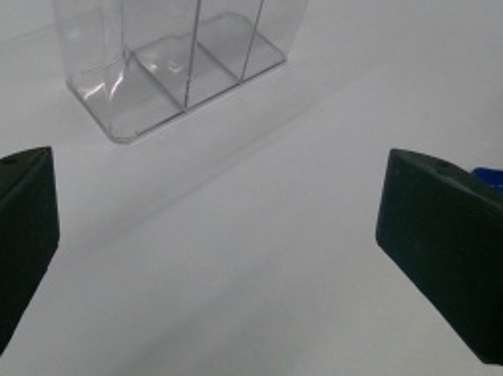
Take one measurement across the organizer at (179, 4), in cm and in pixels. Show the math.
Physical size: about 13.1 cm
Edges: (58, 36), (293, 36)
Apparent size = 293 - 58 = 235 px
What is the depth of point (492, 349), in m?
0.074
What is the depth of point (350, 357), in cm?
17.3
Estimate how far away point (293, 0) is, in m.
0.227
